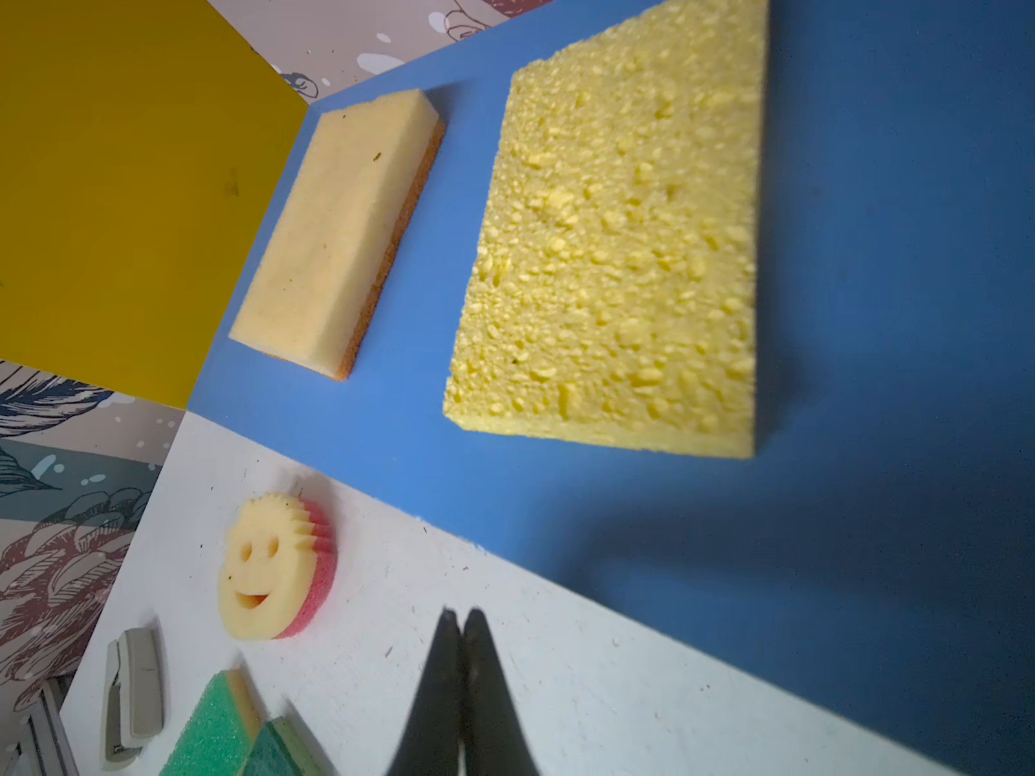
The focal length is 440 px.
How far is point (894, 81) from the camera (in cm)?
10.1
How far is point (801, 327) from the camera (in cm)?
9.7
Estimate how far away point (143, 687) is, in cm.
40.9
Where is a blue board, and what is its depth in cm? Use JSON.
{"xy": [872, 561], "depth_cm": 8.0}
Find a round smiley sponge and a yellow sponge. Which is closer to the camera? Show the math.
Round smiley sponge: at (277, 575), depth ≈ 32.5 cm
Yellow sponge: at (604, 337), depth ≈ 10.6 cm
Compare the depths: 10.6 < 32.5
Closer to the camera: yellow sponge
